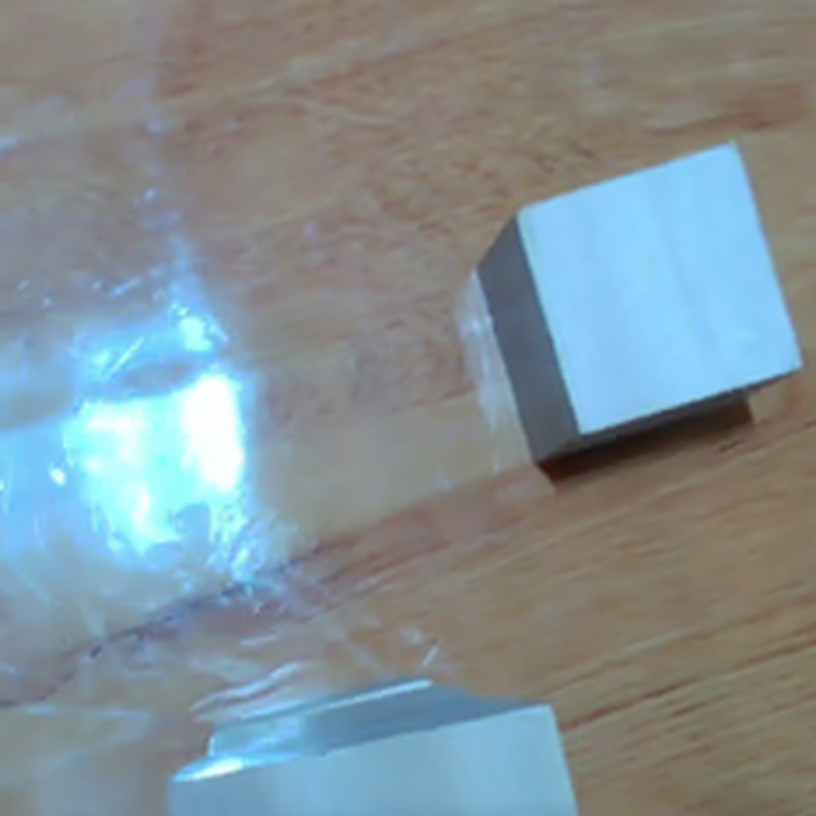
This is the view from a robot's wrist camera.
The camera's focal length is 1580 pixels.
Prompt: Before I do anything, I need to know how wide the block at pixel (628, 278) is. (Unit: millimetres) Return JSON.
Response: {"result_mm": 76}

